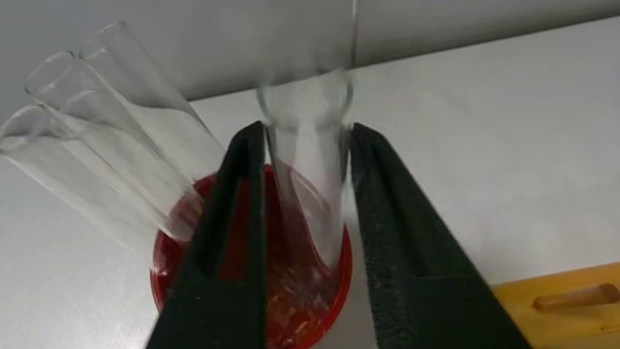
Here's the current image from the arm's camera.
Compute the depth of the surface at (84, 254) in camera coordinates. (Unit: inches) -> The surface at (84, 254) lies at roughly 11.1 inches from the camera.
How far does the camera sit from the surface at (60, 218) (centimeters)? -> The surface at (60, 218) is at a depth of 29.3 centimeters.
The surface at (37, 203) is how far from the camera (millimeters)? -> The surface at (37, 203) lies at roughly 298 millimeters from the camera.
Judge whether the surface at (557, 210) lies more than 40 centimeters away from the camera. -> no
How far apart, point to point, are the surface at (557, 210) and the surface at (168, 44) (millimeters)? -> As the crow flies, the surface at (557, 210) to the surface at (168, 44) is 250 millimeters.
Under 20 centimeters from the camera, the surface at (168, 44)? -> no
